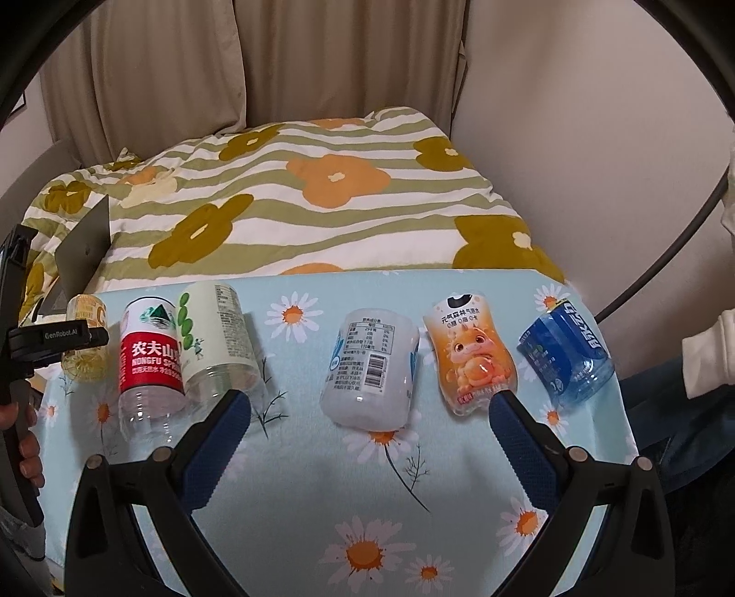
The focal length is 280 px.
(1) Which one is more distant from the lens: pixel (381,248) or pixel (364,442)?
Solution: Pixel (381,248).
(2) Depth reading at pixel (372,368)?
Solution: About 17.4 cm.
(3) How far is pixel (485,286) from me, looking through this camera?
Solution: About 29.7 cm.
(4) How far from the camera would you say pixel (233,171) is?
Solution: About 75.7 cm.
